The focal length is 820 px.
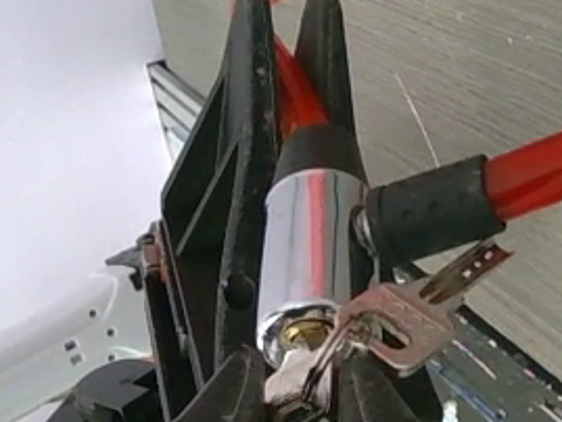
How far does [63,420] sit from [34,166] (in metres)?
0.577

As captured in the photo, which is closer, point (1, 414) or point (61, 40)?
point (1, 414)

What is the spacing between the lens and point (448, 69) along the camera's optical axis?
1.326ft

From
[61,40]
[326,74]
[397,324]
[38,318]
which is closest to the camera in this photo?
[397,324]

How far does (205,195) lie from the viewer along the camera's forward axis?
9.41 inches

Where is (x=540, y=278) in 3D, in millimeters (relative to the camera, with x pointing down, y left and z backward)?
(34, -128, -399)

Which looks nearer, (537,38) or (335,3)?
(335,3)

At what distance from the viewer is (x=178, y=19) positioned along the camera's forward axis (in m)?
0.749

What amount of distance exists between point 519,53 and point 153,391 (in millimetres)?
209

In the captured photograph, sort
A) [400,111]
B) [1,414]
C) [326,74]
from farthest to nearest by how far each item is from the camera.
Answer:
[1,414] → [400,111] → [326,74]

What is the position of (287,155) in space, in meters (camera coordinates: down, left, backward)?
(-0.013, -0.002, -0.196)

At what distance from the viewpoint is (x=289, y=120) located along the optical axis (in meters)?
0.217

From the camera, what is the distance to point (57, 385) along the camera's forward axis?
1.800 feet

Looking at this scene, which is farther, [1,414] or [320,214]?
[1,414]

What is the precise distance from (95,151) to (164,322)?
68.5 cm

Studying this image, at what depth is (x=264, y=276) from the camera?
0.171 metres

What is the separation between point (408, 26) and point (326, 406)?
31.2 centimetres

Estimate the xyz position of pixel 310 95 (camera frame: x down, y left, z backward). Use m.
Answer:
(-0.030, -0.008, -0.220)

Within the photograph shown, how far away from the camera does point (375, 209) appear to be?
0.549 ft

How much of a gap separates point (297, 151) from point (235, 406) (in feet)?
0.306

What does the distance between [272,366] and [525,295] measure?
0.957 ft

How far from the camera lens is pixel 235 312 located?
20.6 centimetres

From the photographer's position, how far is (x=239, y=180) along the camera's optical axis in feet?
0.702
